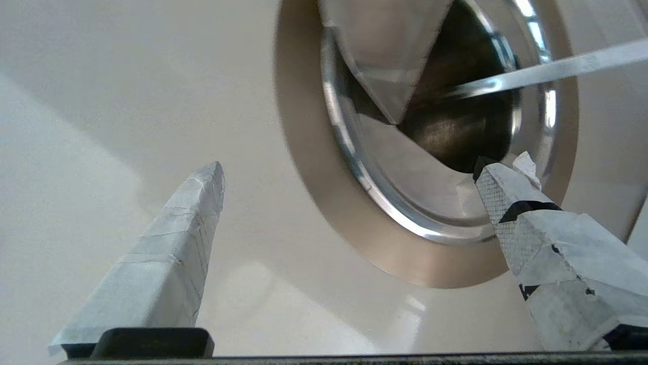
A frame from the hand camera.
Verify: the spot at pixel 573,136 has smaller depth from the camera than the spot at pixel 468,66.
No.
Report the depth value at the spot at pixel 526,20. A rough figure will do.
11 in.
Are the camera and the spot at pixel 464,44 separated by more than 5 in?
Yes.
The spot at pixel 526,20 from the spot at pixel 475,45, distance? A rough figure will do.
2 in.
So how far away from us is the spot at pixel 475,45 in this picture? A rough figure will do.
11 in.
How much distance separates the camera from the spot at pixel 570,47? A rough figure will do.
13 in.
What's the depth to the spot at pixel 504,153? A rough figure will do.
11 in.
